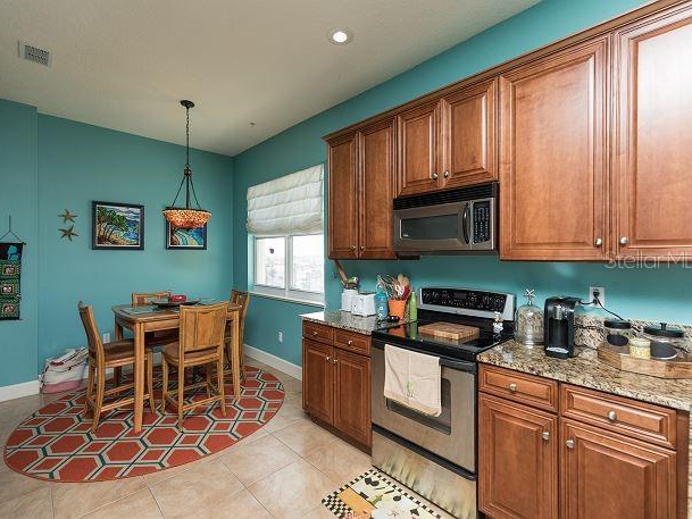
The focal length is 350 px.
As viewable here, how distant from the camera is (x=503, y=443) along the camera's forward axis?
169 centimetres

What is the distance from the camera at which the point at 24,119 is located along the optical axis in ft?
11.5

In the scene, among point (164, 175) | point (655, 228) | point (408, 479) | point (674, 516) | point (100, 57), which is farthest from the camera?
point (164, 175)

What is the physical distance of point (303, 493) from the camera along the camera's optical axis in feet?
6.94

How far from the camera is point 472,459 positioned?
1791 mm

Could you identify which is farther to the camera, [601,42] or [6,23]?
[6,23]

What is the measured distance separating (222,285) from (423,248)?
3759 millimetres

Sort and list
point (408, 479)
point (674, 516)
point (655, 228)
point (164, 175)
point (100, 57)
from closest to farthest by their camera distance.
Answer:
point (674, 516) < point (655, 228) < point (408, 479) < point (100, 57) < point (164, 175)

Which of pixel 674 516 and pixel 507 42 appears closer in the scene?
pixel 674 516

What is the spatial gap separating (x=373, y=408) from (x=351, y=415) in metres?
0.27

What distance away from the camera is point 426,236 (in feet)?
7.46

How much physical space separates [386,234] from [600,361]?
1.45 metres

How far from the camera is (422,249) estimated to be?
2289mm

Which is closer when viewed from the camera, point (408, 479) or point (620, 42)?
point (620, 42)

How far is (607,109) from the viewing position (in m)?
1.57

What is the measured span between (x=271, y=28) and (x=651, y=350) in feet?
9.07

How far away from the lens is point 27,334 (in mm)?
3566

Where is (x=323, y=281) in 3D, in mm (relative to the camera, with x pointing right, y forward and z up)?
(-251, 3892, -238)

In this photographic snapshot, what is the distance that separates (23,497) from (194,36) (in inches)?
121

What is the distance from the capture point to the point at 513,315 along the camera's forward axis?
2173 mm

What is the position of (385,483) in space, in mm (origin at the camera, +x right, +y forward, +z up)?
(247, 2188, -1391)

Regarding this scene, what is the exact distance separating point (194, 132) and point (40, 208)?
1.82 meters

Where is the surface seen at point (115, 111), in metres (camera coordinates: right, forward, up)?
(-2.42, 3.70, 1.55)
